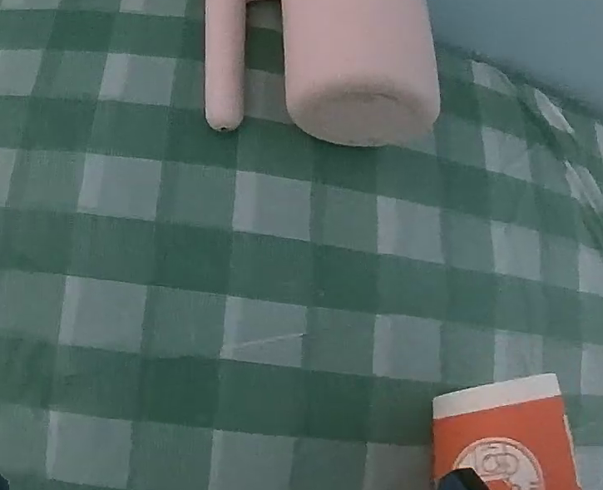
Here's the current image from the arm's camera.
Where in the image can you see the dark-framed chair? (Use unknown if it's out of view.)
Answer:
unknown
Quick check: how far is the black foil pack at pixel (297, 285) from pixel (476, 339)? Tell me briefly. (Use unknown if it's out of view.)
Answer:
unknown
